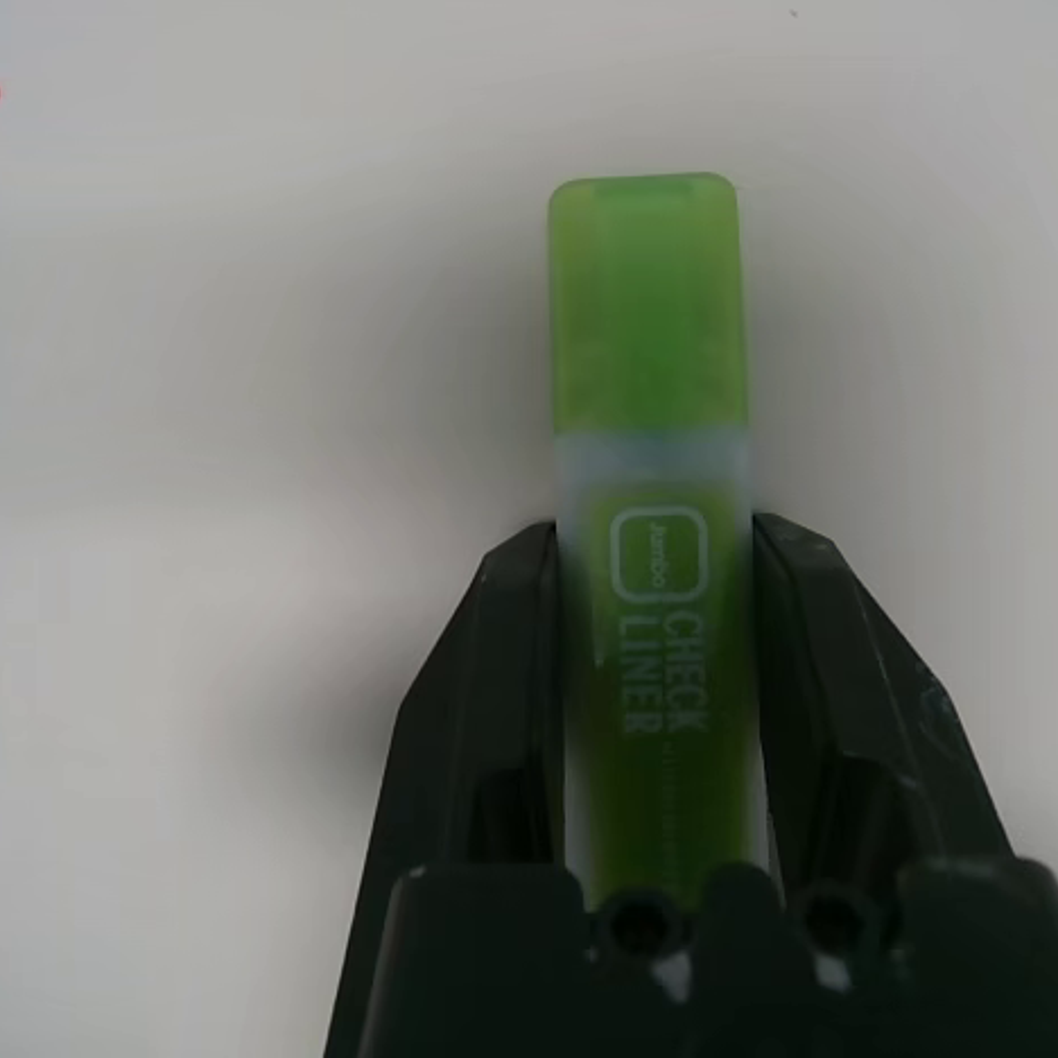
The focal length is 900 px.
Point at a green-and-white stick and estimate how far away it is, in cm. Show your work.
Position in the image: (647, 493)
Opposite edges: (562, 544), (750, 536)
Size in pixels = sqrt((750 - 562)^2 + (544 - 536)^2) = 188 px
Physical size: about 2.3 cm
Distance = focal length * physical size / size in pixels = 900 * 2.3 / 188 = 11.0 cm
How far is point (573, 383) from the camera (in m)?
0.110
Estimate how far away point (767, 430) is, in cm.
12.3
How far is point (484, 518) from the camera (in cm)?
12.4
